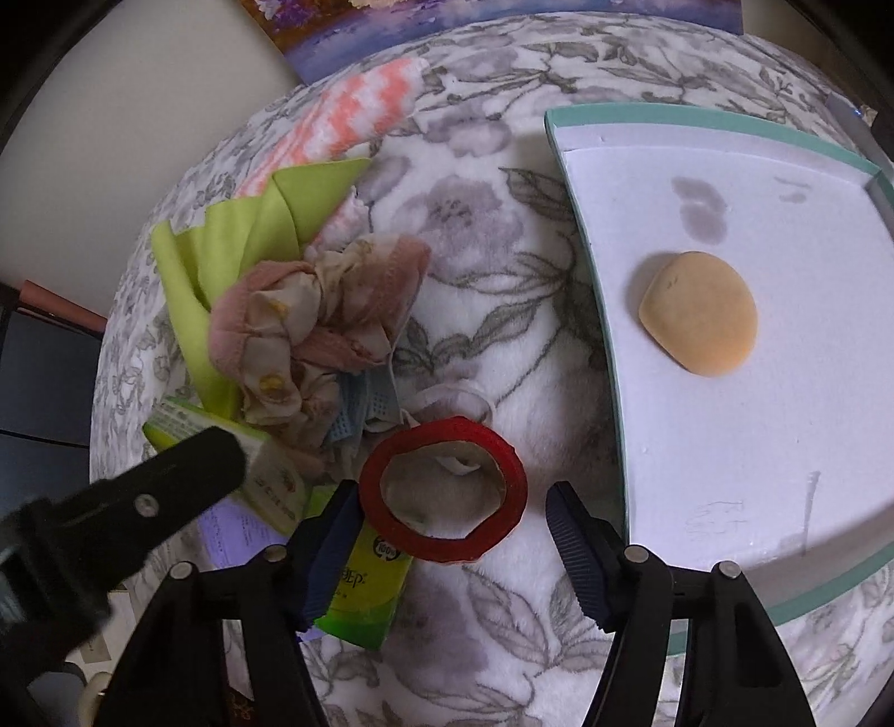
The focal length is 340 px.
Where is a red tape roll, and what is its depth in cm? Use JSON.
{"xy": [467, 548], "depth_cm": 10.2}
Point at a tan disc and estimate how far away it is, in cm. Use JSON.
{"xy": [699, 311], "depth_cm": 9.7}
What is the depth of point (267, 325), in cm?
9.0
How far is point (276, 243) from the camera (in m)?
0.10
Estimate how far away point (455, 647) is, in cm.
11.9
